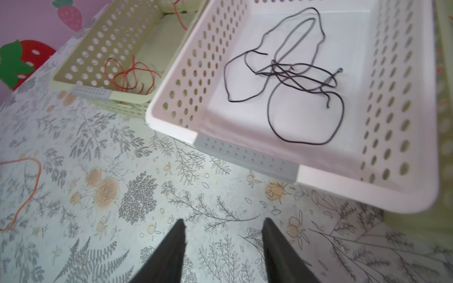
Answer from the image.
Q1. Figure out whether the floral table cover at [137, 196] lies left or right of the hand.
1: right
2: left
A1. 2

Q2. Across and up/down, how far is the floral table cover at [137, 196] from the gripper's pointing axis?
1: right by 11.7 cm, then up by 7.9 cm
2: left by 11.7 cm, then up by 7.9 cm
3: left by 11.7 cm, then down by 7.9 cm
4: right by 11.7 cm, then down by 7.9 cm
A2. 3

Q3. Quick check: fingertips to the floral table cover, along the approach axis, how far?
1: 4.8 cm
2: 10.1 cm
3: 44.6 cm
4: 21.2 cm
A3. 2

